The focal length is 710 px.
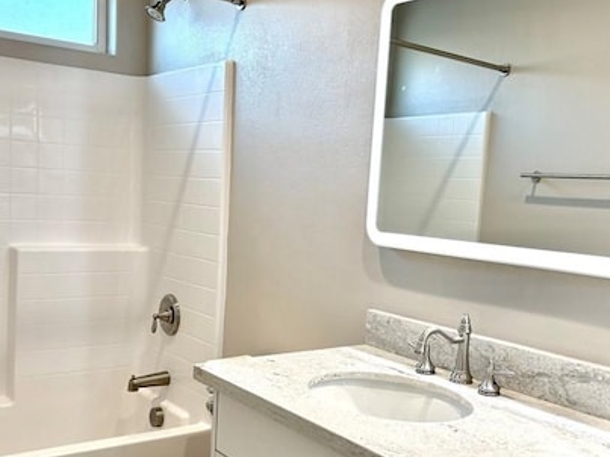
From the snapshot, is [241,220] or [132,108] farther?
[132,108]

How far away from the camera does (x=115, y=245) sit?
124 inches

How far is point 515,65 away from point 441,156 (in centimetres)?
29

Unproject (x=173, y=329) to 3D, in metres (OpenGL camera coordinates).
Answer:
(-0.54, -0.41, -2.89)

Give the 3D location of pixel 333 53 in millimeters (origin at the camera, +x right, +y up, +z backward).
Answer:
(86, 513, -2112)

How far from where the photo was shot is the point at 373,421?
50.7 inches

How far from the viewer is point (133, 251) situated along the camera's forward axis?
3.12 meters

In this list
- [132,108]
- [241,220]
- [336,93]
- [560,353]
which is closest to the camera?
[560,353]

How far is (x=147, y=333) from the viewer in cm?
313

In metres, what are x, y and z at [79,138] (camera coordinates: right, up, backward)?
(-0.94, 0.37, -3.03)

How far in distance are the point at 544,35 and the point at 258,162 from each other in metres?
1.15

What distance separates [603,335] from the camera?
54.9 inches

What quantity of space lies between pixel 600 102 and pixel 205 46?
1697 mm

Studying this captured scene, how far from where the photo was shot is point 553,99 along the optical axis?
1.51m

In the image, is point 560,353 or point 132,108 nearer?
point 560,353

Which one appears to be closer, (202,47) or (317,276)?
(317,276)

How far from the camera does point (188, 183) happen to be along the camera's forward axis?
2.79 metres

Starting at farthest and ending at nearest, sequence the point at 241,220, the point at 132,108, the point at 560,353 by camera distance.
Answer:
the point at 132,108, the point at 241,220, the point at 560,353

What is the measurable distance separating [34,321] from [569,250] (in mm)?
2215

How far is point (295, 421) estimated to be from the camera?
1.32 meters

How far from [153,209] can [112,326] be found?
538mm

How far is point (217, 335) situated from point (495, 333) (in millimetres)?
1268

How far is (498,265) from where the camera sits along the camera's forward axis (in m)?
1.60
